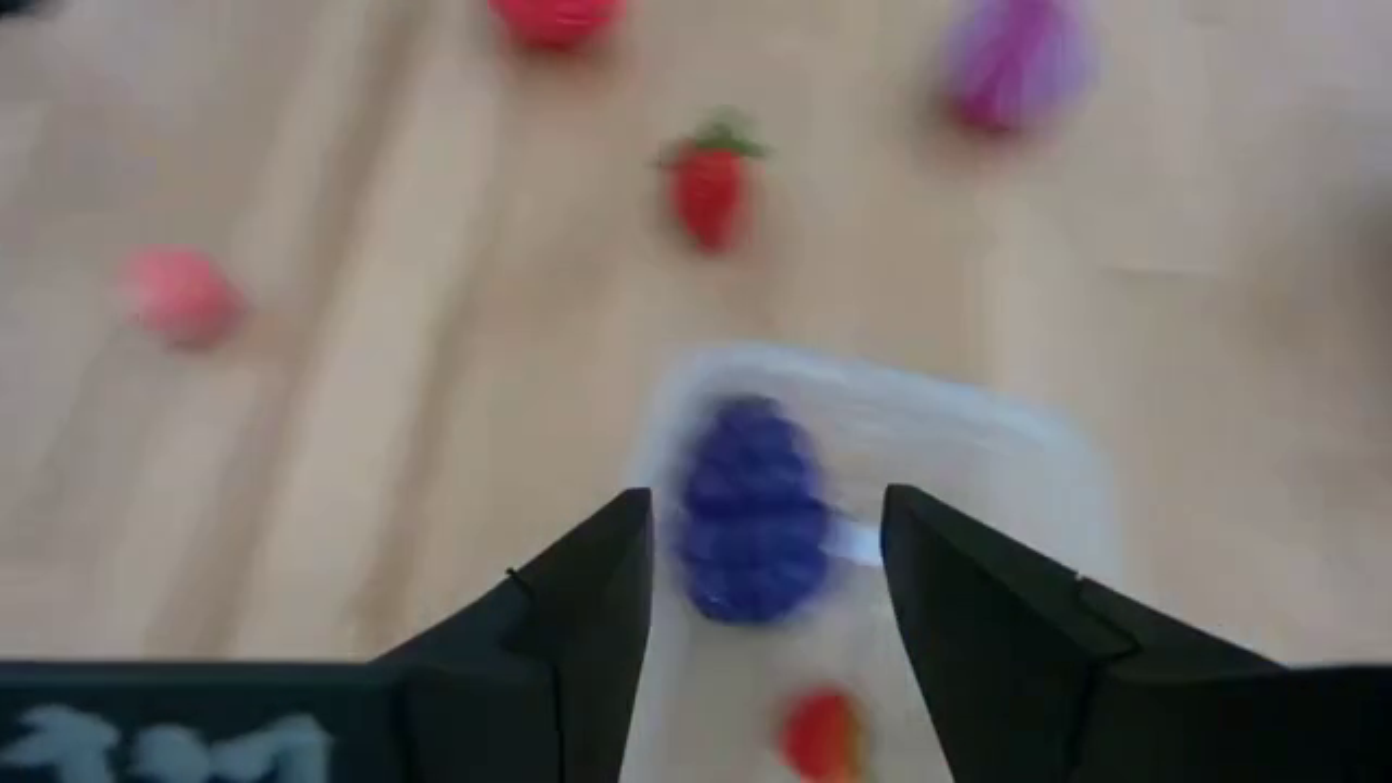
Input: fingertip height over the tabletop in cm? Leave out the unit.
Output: 11.8
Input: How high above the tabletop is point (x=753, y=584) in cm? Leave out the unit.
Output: 4.8
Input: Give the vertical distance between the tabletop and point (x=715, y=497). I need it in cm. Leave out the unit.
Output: 4.7
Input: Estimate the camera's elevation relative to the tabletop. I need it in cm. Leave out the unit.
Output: 22.6
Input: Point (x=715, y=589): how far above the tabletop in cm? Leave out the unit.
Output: 4.9
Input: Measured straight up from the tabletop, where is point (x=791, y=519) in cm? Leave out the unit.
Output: 4.5
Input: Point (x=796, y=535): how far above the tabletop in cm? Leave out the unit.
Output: 4.5
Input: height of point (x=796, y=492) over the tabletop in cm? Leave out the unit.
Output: 4.7
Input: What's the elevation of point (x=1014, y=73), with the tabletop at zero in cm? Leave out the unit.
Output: 3.1
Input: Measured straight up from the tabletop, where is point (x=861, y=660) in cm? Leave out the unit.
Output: 0.0
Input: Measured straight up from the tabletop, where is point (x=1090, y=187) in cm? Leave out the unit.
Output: 0.0
